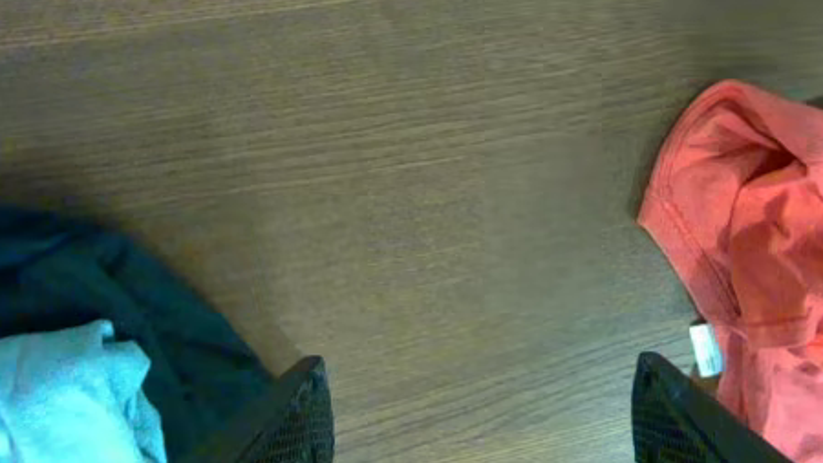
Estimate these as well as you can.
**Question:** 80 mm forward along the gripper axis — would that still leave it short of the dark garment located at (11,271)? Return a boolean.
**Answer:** true

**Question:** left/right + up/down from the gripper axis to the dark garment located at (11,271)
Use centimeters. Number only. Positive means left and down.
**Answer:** +22.2, +8.9

